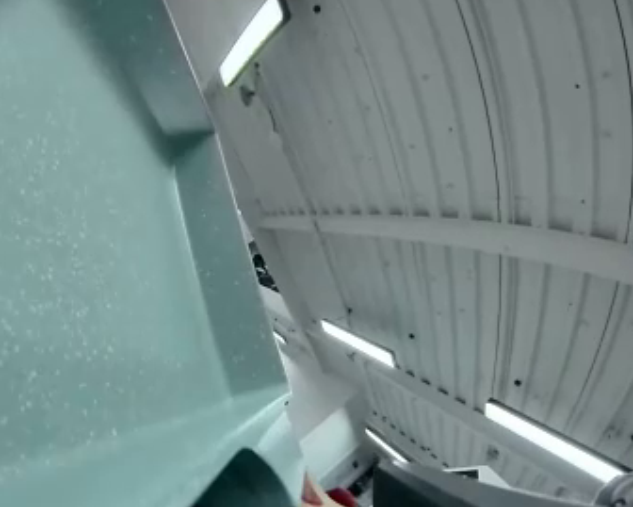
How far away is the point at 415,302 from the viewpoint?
8.288ft

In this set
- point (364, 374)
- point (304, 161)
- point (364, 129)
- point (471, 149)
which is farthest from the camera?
point (364, 374)

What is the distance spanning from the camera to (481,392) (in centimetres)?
223.6

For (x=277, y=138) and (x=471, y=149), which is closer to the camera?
(x=471, y=149)

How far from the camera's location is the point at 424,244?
7.092 feet

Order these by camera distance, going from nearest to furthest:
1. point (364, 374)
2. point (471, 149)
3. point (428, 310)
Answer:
point (471, 149) < point (428, 310) < point (364, 374)

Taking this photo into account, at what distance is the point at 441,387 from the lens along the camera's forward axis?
269.5cm

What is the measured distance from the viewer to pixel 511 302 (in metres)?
1.705

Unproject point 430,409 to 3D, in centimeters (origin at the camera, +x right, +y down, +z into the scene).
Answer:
(146.7, 187.9, 305.6)

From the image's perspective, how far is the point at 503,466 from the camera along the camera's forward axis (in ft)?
7.342

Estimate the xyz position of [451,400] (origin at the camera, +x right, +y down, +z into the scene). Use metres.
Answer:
(1.468, 1.488, 2.595)

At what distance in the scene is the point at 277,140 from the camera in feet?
8.462

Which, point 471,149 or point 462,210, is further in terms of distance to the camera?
point 462,210

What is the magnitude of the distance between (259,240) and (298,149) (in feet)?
5.805

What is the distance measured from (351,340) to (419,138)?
2031 mm

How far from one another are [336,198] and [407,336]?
1.575m

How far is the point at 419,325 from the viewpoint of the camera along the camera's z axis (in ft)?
8.587

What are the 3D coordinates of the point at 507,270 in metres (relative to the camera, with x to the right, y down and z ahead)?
(1.206, 0.056, 1.645)

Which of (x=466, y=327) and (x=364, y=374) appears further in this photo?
(x=364, y=374)

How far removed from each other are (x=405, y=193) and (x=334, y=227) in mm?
806

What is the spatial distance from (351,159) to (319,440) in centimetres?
423.4

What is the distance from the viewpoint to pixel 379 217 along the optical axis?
2360 mm

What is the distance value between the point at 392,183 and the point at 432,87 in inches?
29.76
